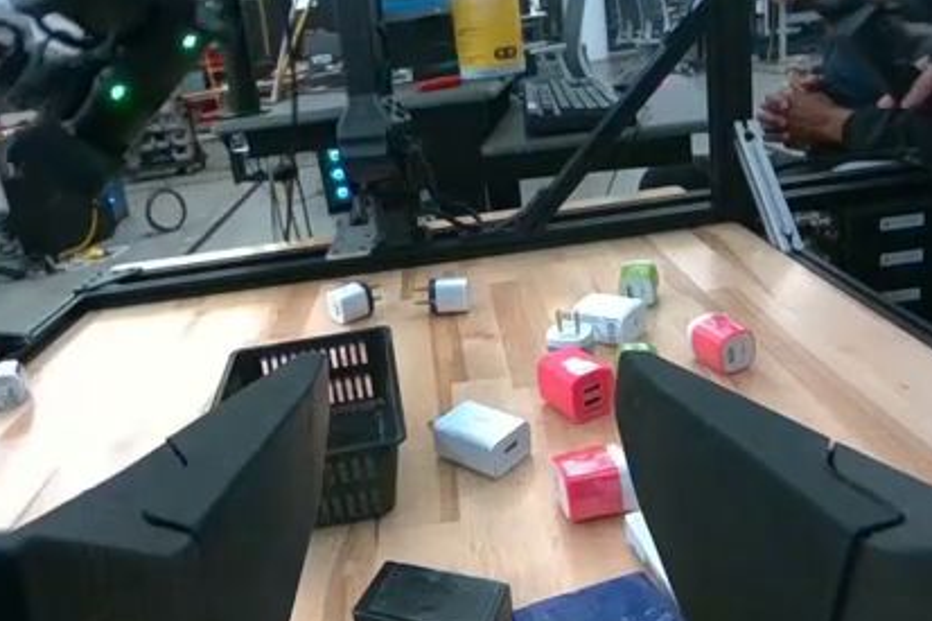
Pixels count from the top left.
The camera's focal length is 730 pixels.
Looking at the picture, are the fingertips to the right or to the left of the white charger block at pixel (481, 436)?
Left.
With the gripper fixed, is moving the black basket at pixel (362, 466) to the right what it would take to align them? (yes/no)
Yes.
